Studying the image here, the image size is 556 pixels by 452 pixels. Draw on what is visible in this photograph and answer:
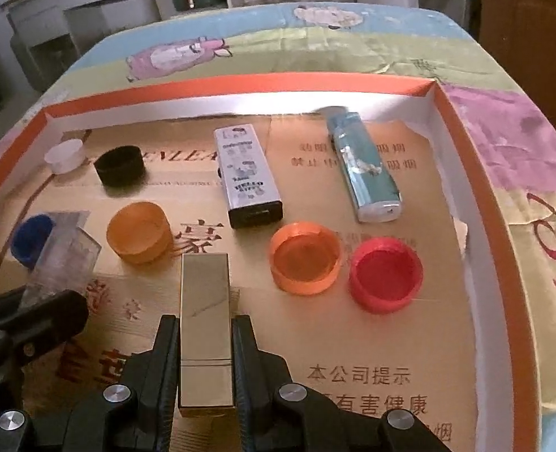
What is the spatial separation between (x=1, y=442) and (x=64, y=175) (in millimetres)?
201

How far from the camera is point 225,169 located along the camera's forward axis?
173mm

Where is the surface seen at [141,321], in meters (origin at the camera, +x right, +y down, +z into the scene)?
(-0.058, 0.041, 0.137)

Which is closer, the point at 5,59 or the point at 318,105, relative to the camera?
the point at 318,105

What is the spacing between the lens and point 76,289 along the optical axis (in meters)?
0.133

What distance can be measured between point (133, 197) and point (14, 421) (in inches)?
5.79

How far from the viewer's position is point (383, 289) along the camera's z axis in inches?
5.21

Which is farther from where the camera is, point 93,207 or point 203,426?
point 93,207

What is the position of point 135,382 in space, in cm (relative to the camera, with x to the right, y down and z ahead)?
(-3.6, 4.1, 7.9)

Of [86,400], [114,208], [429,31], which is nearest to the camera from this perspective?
[86,400]

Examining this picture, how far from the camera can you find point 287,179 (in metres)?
0.186

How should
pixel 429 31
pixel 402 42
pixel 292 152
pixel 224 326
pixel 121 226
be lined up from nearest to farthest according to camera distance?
pixel 224 326 < pixel 121 226 < pixel 292 152 < pixel 402 42 < pixel 429 31

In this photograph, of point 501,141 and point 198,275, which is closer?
point 198,275

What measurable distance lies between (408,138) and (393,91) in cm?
3.2

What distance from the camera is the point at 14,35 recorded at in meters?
1.400

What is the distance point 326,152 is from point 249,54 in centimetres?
17.2

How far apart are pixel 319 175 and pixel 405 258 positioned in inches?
2.79

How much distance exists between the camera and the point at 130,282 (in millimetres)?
149

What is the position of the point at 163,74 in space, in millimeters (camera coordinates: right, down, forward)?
(-106, -150, 306)

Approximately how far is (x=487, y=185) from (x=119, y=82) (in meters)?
0.334

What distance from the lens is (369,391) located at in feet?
0.384

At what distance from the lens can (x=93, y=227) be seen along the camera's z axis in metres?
0.170

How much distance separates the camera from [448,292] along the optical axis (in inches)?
5.46
